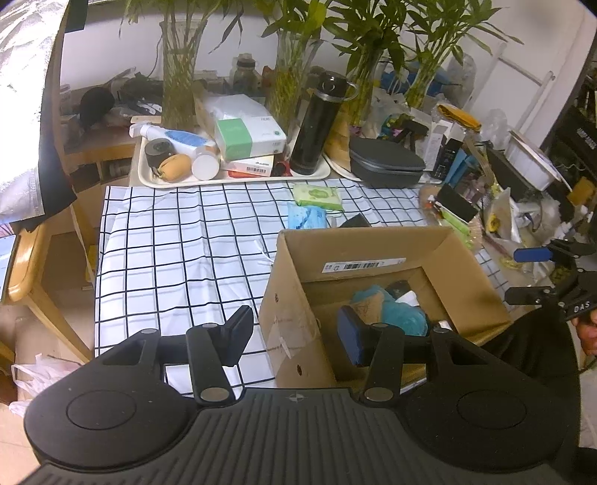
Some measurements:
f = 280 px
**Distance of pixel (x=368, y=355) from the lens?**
about 101 millimetres

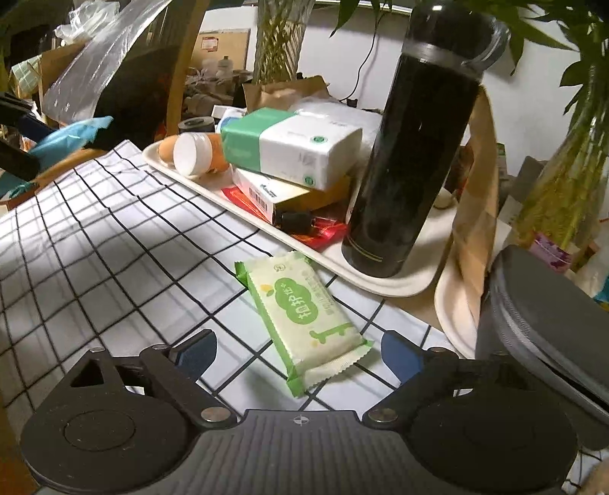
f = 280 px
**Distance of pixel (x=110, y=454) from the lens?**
about 36 millimetres

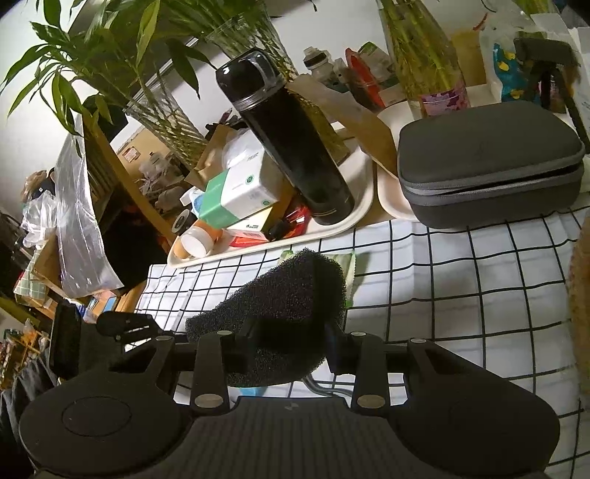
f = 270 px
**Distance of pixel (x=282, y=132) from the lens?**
about 278 millimetres

